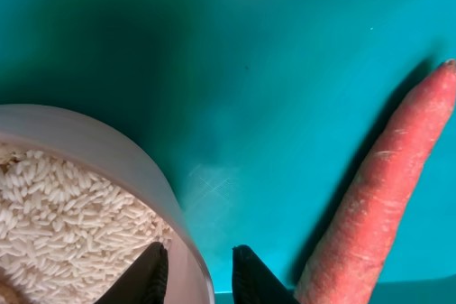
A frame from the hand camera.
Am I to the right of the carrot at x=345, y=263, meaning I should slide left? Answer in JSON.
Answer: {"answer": false}
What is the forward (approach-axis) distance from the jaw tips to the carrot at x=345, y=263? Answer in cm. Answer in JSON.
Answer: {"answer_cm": 1.7}
